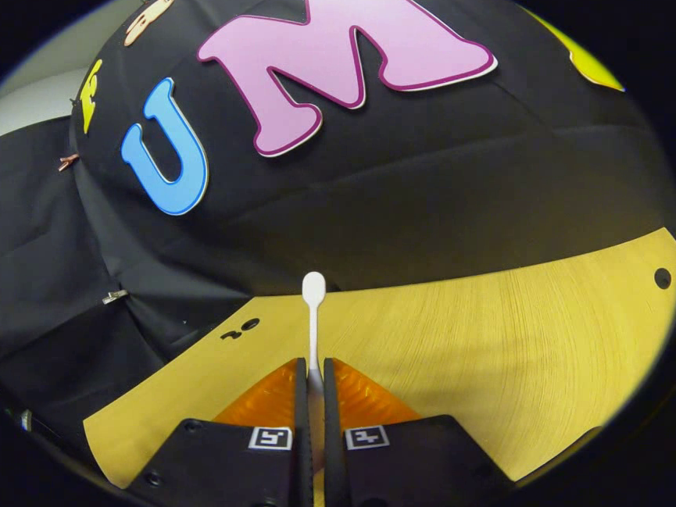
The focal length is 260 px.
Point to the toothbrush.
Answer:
(313,315)

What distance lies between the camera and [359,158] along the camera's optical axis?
12.36 inches

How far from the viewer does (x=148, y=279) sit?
0.693 m

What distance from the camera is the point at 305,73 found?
249 millimetres

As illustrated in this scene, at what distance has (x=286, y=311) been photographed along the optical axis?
535mm

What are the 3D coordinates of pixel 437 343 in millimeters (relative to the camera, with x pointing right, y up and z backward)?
(131, -129, -288)

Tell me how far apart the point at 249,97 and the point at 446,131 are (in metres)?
0.279

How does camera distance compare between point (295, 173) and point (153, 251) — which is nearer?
point (295, 173)

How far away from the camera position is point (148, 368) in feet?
2.391

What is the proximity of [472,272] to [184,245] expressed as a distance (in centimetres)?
65.5

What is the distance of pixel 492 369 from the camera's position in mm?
204

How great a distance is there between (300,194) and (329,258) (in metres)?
0.143

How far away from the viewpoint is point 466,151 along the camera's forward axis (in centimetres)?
26.2

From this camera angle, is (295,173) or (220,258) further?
(220,258)

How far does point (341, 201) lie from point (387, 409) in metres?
0.324

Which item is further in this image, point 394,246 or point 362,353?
point 394,246

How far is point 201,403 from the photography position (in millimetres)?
311

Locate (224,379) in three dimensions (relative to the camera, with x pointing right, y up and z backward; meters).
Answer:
(-0.193, -0.258, -0.364)
